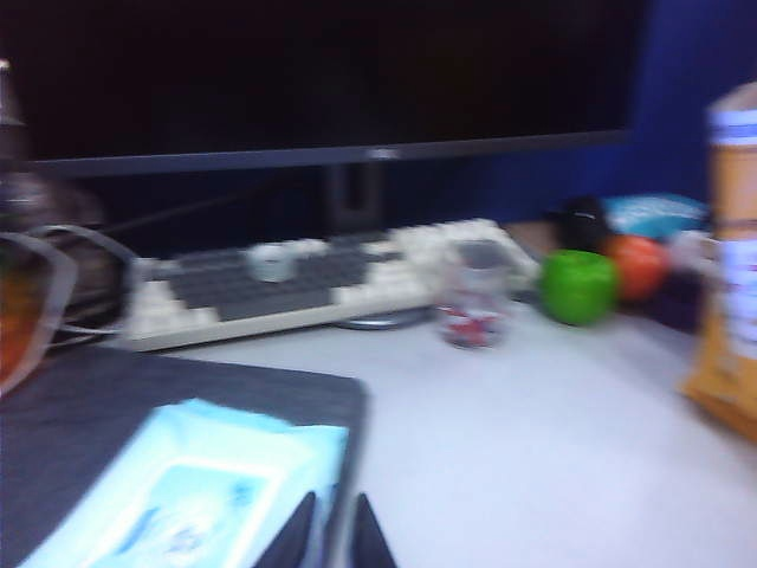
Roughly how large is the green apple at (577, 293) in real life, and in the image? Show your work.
True size ≈ 7.8 cm
Edges: (574, 323), (583, 251)
Size in the image = √((583 - 574)² + (323 - 251)²) = 73 px
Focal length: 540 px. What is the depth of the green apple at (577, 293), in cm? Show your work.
Distance from the camera = focal length × true size / size in the image = 540 × 7.8 / 73 = 57.7 cm
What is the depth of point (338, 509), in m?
0.348
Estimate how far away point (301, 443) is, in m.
0.321
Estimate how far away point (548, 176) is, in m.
0.776
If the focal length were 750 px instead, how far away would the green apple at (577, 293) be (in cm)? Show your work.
Distance from the camera = focal length × true size / size in the image = 750 × 7.8 / 73 = 80.1 cm
